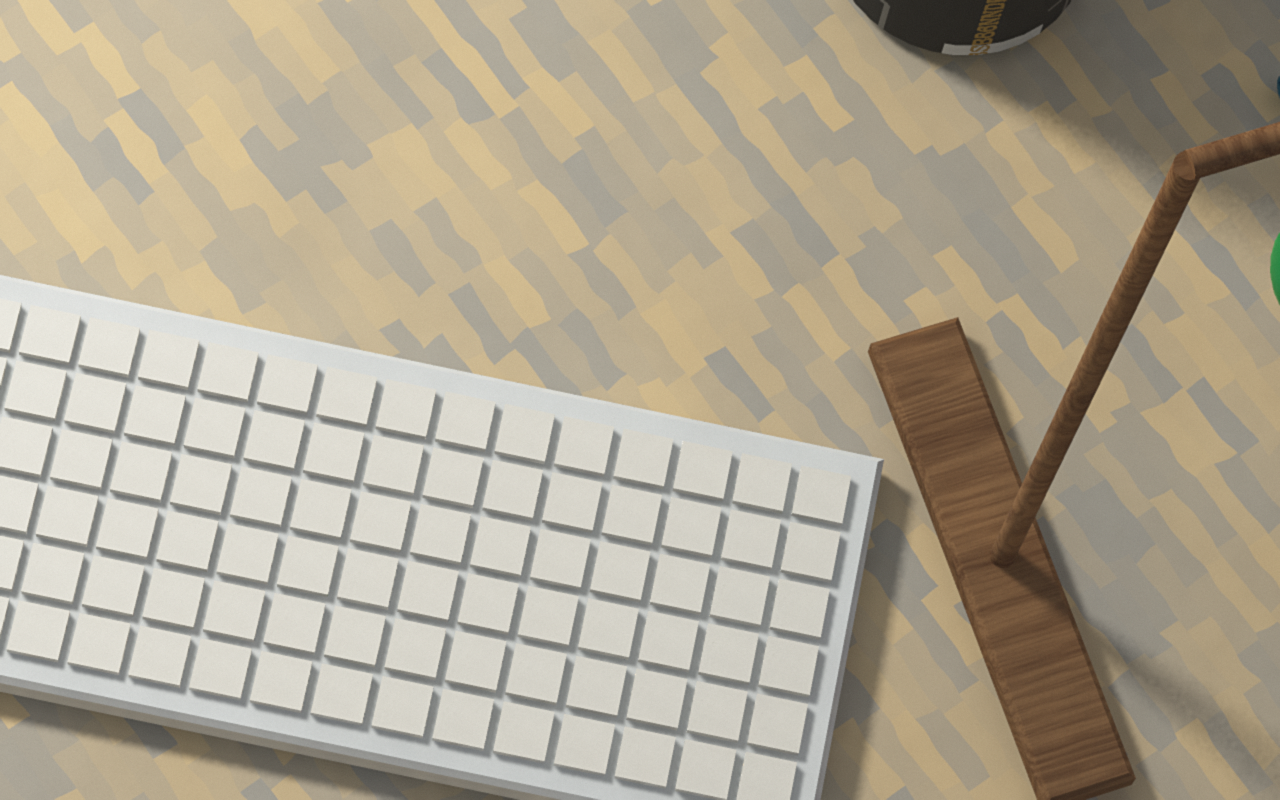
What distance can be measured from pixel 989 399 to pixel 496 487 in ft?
0.528

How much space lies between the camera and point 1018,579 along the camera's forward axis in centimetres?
149.9

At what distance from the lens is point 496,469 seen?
149.3cm

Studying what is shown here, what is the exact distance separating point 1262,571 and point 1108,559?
4.9cm

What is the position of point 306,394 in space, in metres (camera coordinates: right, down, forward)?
(-0.104, -0.002, 1.497)

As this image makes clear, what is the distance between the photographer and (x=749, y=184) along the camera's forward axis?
155.0 centimetres

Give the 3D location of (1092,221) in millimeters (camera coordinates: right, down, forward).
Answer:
(147, -58, 1555)

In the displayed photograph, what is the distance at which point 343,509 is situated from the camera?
1485 millimetres

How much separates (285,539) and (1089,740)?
25.7 cm

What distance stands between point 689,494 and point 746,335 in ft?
0.209

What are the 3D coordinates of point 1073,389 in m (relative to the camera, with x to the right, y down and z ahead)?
(0.122, -0.003, 1.349)

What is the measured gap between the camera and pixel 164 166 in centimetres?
153.7

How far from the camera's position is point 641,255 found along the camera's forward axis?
1.539 meters

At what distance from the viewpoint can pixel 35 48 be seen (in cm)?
154.8

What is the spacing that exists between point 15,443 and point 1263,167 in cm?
41.6

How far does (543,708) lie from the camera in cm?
147.2

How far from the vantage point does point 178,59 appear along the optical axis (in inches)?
61.03

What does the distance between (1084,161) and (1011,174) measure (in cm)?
2.5
